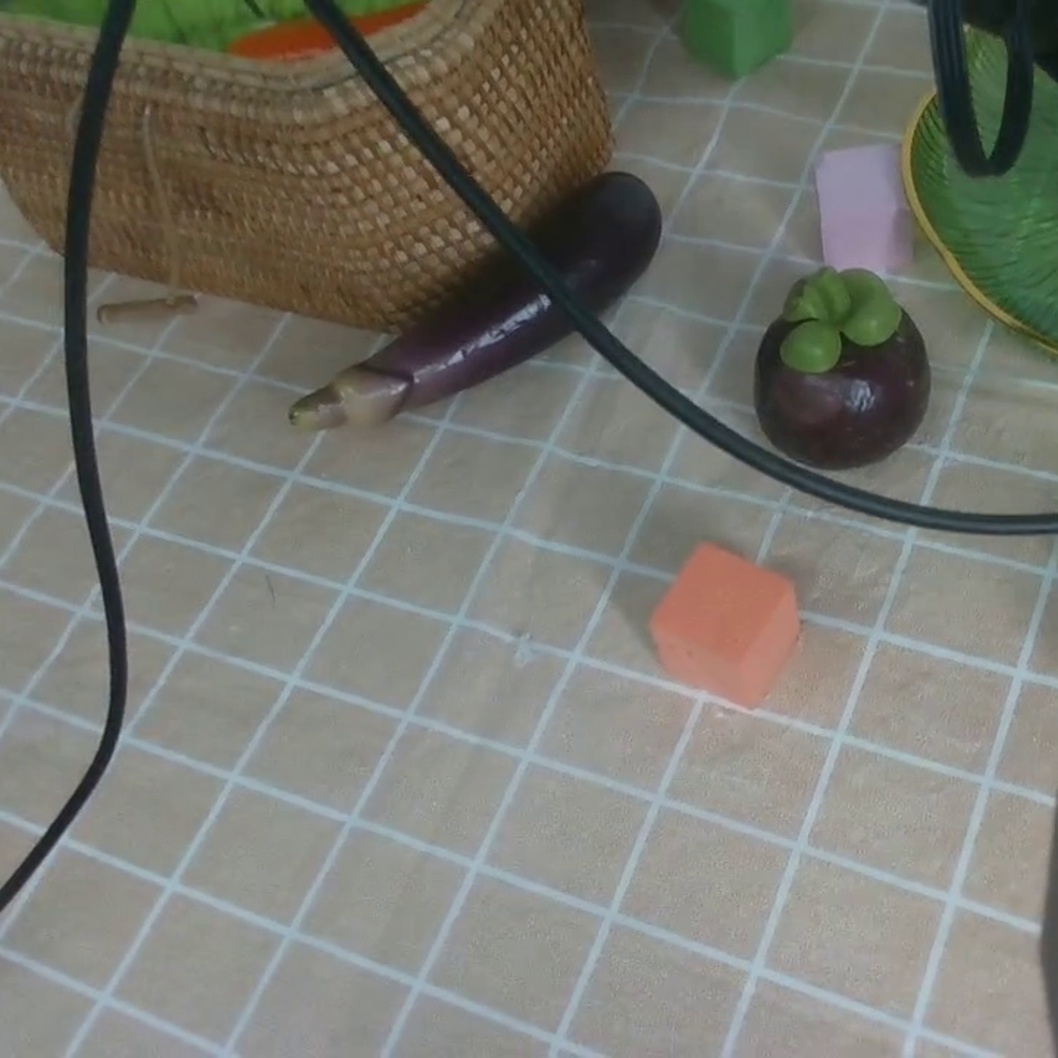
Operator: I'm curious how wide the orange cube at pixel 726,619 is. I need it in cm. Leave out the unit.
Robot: 4.8
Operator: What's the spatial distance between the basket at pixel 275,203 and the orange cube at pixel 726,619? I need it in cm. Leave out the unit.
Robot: 24.2
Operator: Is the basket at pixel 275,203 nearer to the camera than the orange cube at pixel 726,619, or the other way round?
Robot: orange cube
